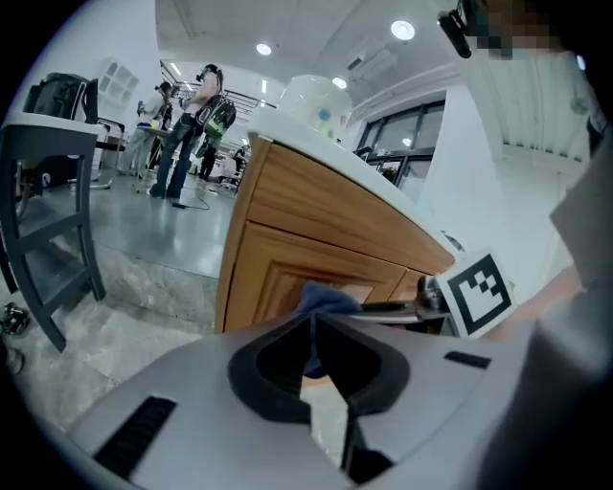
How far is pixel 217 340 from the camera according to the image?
59 mm

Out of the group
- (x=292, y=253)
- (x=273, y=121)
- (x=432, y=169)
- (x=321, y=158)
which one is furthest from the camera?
(x=432, y=169)

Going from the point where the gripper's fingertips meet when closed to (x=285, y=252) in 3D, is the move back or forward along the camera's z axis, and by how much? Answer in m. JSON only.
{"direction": "forward", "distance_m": 0.039}

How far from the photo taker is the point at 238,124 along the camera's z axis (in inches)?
154.74

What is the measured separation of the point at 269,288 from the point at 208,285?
20.75 inches

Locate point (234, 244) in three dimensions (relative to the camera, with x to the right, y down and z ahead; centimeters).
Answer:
(-7.0, 0.0, 12.7)

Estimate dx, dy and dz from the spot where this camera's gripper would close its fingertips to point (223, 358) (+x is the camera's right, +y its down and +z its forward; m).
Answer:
(-0.043, -0.007, -0.065)

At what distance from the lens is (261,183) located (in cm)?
11.5

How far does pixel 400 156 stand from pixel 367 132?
2.436m

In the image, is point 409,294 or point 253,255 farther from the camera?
point 409,294

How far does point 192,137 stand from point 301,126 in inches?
69.53

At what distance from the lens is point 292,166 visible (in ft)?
0.384

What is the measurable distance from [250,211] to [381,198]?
14.9cm

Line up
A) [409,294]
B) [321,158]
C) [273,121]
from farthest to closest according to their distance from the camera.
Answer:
1. [409,294]
2. [321,158]
3. [273,121]

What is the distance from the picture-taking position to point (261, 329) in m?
0.077

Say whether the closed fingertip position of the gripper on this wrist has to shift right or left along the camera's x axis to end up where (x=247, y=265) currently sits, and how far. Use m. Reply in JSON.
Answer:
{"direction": "left", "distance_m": 0.071}

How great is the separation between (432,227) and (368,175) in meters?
0.194

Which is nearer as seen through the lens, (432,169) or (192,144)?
(192,144)

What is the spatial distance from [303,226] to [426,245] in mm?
253

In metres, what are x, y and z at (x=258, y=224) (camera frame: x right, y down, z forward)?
(-0.047, -0.019, 0.129)

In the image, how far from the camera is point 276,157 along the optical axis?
4.32 inches

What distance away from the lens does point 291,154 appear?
11.3 centimetres

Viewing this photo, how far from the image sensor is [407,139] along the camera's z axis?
304.9 centimetres

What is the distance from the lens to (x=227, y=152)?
3.658 m

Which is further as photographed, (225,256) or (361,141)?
(361,141)

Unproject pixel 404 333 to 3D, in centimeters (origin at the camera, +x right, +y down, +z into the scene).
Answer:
(5.1, 4.7, 6.1)

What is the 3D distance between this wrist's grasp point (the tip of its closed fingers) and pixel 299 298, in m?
0.085
